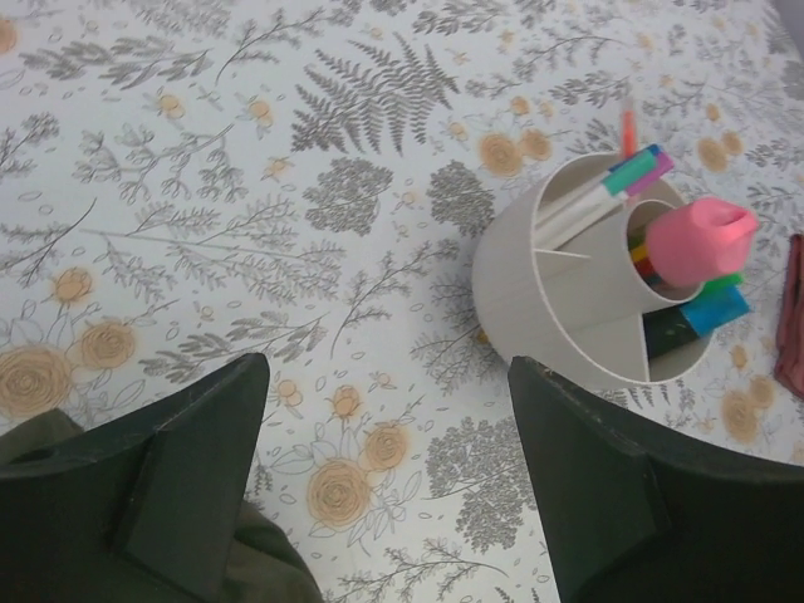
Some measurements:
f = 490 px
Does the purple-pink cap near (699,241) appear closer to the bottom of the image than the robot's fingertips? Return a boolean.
False.
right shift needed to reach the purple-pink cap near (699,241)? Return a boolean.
true
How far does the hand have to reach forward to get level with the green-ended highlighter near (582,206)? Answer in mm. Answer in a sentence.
The green-ended highlighter near (582,206) lies ahead of the gripper tips, along the gripper axis, by 152 mm.
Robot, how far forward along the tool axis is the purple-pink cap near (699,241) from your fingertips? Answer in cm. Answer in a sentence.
The approach depth from the fingertips to the purple-pink cap near (699,241) is about 9.8 cm.
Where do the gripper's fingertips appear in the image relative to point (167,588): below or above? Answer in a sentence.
The gripper's fingertips appear above point (167,588) in the image.
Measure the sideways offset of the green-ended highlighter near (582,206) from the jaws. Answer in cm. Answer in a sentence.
Seen from the wrist camera, the green-ended highlighter near (582,206) is offset from the fingertips by 11.4 cm to the right.
